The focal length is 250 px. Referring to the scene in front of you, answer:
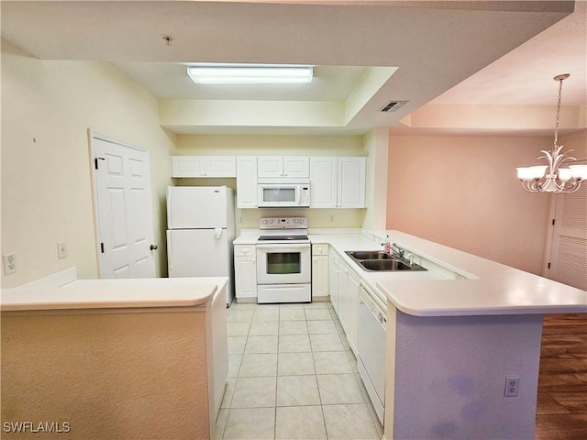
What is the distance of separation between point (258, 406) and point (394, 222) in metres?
3.34

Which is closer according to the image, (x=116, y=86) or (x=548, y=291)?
(x=548, y=291)

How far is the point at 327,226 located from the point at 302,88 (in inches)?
80.5

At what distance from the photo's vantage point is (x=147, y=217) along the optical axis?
2.79 meters

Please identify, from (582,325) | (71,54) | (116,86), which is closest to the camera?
(71,54)

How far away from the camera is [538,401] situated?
1867 mm

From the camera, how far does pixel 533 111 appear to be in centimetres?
343

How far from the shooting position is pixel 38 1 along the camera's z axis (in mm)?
1088

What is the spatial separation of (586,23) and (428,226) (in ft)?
9.39

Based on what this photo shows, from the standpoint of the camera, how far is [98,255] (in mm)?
2049

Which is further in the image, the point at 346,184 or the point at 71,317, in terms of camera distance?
the point at 346,184

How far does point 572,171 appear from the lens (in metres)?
2.57

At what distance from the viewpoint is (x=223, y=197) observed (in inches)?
128

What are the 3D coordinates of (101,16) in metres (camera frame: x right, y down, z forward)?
(-0.90, -0.96, 1.19)

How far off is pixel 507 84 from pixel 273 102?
2.63 meters

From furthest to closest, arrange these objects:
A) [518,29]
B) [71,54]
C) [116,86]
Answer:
[116,86], [71,54], [518,29]

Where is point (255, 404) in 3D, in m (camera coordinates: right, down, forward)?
(-0.27, 1.33, 1.83)

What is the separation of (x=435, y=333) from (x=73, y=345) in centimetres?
187

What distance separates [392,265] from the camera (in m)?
2.51

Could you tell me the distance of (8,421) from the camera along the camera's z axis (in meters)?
1.32

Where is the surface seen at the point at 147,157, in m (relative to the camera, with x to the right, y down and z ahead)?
(-1.62, -0.70, 2.81)

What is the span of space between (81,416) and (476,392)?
211 centimetres
